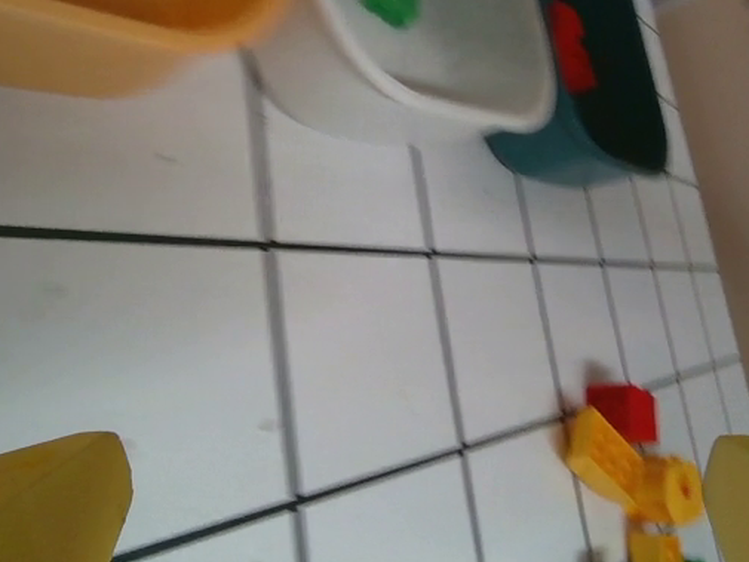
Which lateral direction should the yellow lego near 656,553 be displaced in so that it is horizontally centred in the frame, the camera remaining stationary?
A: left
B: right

A: left

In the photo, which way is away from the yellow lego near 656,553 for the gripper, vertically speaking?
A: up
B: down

A: up

